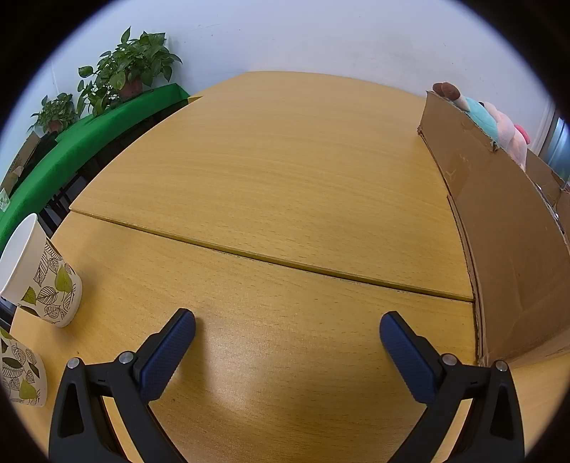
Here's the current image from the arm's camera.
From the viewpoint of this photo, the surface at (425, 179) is 188 mm away.
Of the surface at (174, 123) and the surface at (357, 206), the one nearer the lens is the surface at (357, 206).
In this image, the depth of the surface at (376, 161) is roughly 201 mm.
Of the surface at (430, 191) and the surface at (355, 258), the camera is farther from the surface at (430, 191).
